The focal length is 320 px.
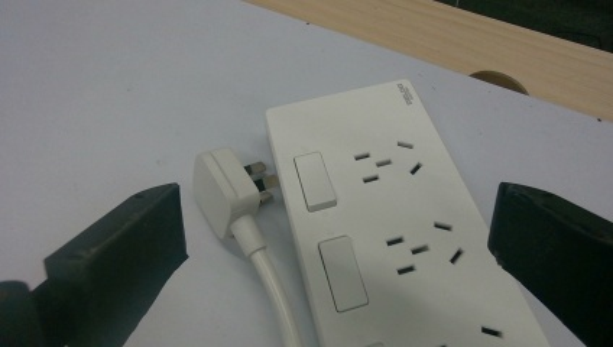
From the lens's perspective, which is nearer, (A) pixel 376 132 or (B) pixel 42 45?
(A) pixel 376 132

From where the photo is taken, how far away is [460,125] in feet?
0.630

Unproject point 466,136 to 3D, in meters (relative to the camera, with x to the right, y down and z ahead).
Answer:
(0.097, -0.022, 0.189)

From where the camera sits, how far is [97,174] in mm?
182

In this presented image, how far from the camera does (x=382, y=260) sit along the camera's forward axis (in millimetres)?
134

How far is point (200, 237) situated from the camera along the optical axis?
165 mm

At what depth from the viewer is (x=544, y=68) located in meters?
0.241

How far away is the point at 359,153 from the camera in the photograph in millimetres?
156

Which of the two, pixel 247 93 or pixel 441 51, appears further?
pixel 441 51

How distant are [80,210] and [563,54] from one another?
0.355m

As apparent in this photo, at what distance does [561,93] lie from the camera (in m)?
0.231

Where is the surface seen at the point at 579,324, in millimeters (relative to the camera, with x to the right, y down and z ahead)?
(60, 33, 69)

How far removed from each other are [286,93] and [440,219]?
121 mm

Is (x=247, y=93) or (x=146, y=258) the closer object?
(x=146, y=258)

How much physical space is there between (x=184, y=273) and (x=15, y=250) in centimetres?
9.1

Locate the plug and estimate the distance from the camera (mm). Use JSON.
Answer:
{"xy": [227, 190], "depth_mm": 137}

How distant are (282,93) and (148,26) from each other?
0.123 metres

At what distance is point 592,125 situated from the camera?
19.1 centimetres

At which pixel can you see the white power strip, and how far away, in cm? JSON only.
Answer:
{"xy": [404, 223], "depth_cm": 14.1}
